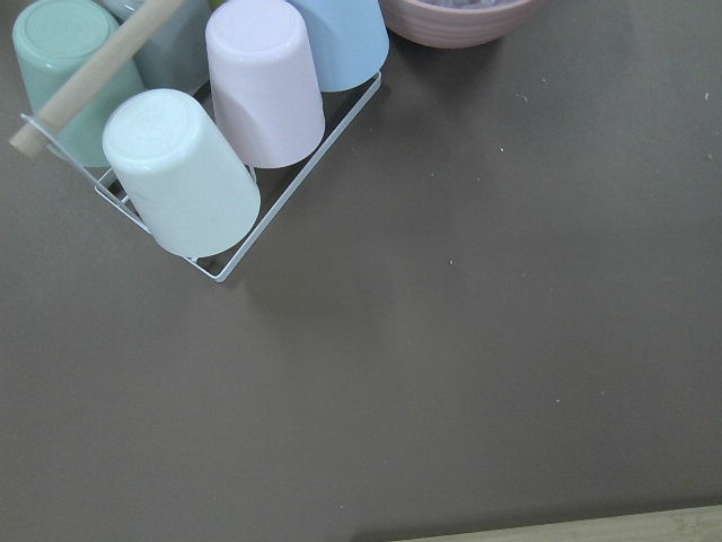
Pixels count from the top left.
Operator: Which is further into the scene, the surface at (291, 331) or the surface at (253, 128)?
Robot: surface at (291, 331)
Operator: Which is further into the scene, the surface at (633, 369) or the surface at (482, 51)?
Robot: surface at (482, 51)
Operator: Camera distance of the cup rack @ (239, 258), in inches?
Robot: 16.7
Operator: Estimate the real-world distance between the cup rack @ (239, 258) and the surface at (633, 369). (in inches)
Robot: 12.7
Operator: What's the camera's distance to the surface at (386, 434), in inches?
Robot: 15.6
